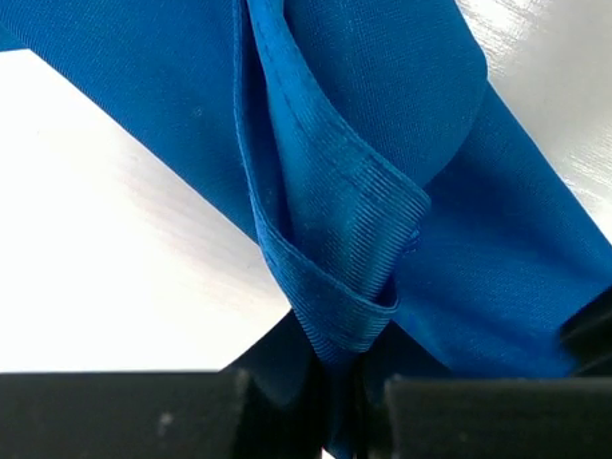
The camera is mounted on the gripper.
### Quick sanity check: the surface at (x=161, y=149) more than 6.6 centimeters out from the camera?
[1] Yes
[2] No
1

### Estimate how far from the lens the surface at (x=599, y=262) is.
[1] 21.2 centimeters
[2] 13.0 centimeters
2

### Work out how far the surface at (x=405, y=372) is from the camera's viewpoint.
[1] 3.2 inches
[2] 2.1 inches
1

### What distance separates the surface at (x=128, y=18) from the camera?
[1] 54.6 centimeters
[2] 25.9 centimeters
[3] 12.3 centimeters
3

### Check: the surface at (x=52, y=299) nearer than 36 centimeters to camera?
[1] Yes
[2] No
1

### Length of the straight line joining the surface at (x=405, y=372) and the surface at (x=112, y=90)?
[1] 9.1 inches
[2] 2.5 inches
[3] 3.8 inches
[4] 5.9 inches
3

